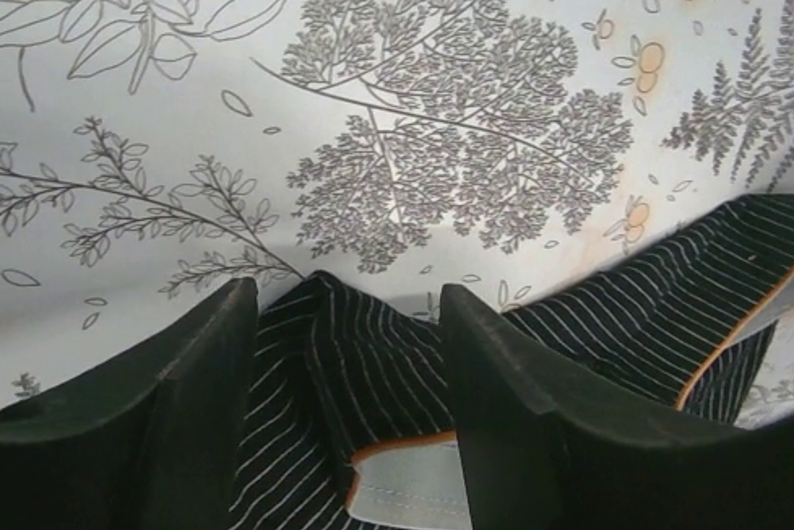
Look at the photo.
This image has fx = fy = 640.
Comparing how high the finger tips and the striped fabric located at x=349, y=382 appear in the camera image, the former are higher.
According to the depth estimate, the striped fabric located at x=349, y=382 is 15 centimeters from the camera.
